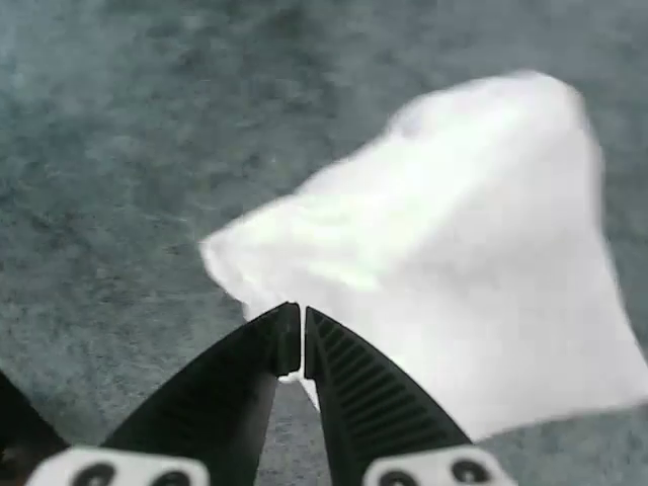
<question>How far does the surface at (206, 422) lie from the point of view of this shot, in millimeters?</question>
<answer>It's 86 mm away.</answer>
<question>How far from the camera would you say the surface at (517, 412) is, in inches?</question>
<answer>Roughly 9.0 in from the viewpoint.</answer>
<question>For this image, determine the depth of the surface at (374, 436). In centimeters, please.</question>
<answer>About 8.5 cm.</answer>
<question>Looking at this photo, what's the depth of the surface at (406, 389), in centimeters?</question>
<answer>I'd say 9.8 cm.</answer>
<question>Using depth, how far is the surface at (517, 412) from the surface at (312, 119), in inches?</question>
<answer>About 6.9 in, straight-line.</answer>
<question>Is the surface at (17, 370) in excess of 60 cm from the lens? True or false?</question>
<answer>False.</answer>
